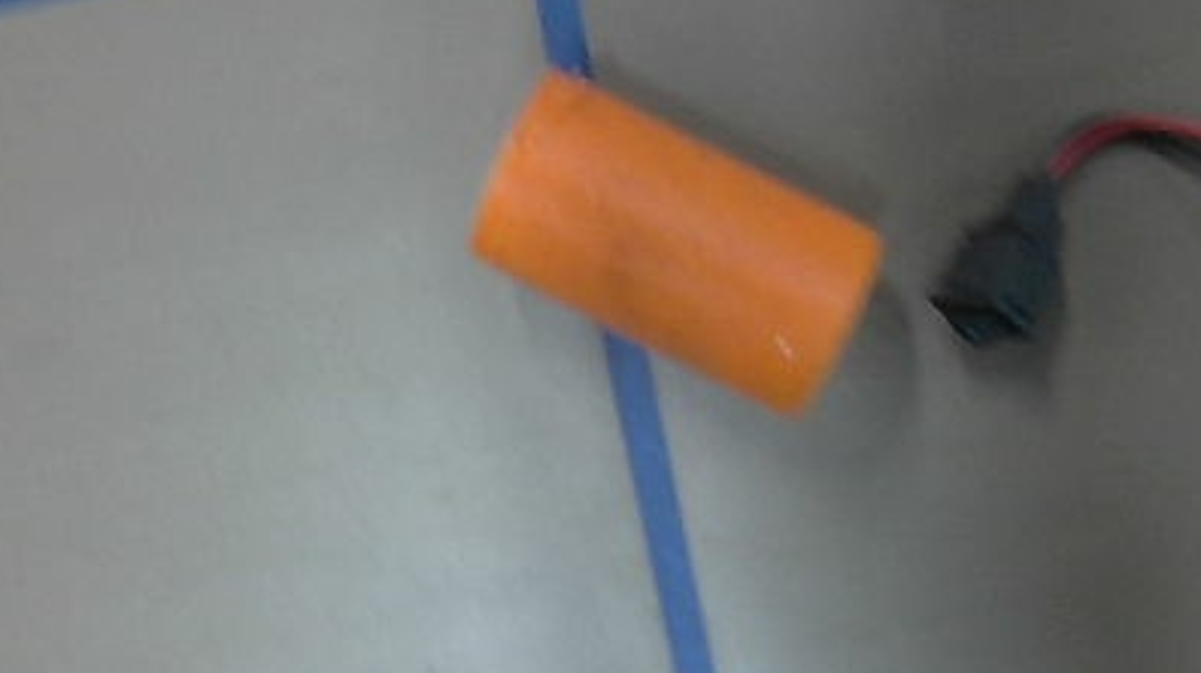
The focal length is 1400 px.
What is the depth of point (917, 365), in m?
0.319
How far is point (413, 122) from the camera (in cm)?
32.8
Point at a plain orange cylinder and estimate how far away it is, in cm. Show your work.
Position in the image: (647, 228)
Edge pixels: (502, 155), (850, 334)
Size in pixels = sqrt((850 - 502)^2 + (334 - 155)^2) = 391 px
Physical size ≈ 8.4 cm
Distance = focal length * physical size / size in pixels = 1400 * 8.4 / 391 = 30.1 cm
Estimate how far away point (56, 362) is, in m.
0.344
